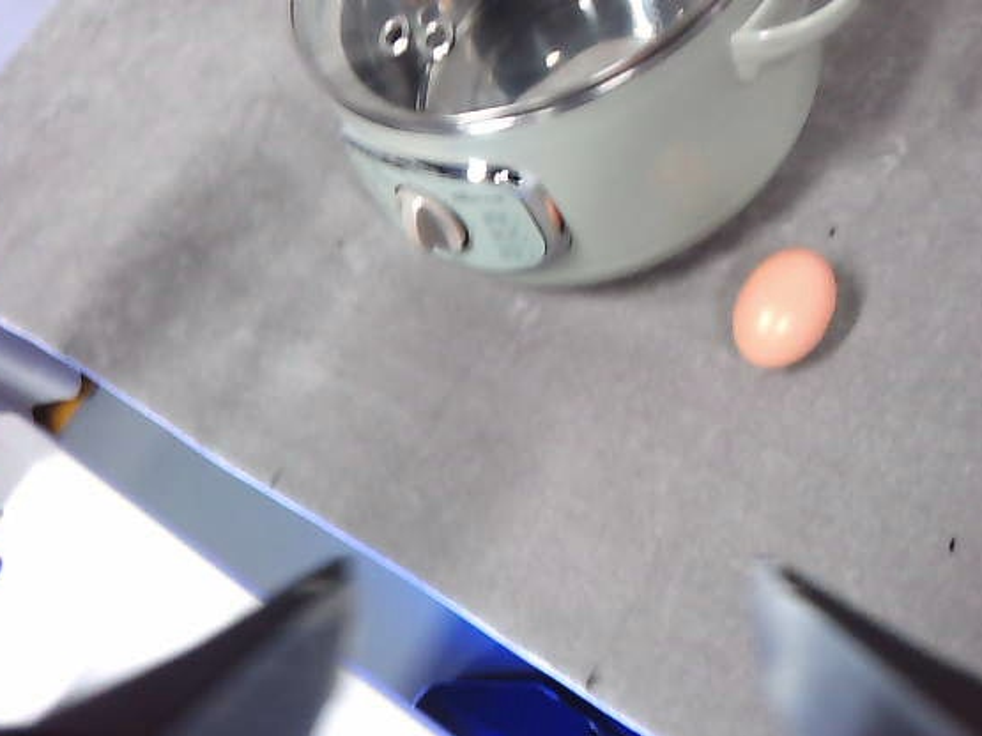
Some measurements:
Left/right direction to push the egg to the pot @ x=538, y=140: left.
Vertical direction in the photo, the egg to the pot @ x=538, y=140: up.
